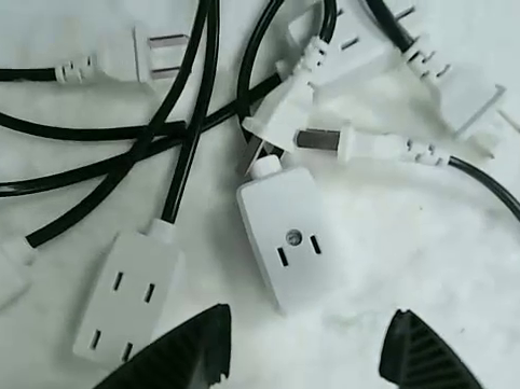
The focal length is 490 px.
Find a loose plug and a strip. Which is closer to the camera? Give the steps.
Loose plug: pixel (140, 59), depth ≈ 19.4 cm
Strip: pixel (125, 295), depth ≈ 17.0 cm
Comparison: 17.0 < 19.4
Closer to the camera: strip
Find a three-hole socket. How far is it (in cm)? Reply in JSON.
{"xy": [290, 237], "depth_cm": 16.9}
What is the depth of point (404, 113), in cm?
18.8
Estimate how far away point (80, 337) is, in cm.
16.9
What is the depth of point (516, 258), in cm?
18.2
